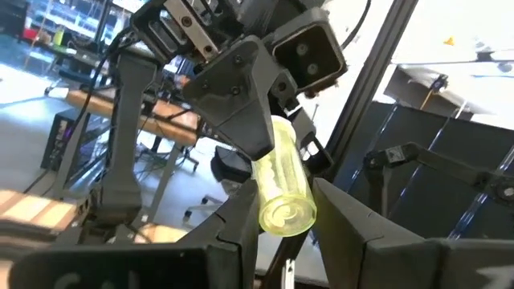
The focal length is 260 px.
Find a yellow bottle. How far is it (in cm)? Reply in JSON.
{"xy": [287, 205], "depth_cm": 9.7}
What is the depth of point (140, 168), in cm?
247.0
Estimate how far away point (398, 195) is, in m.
2.218
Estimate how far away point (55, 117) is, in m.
2.047
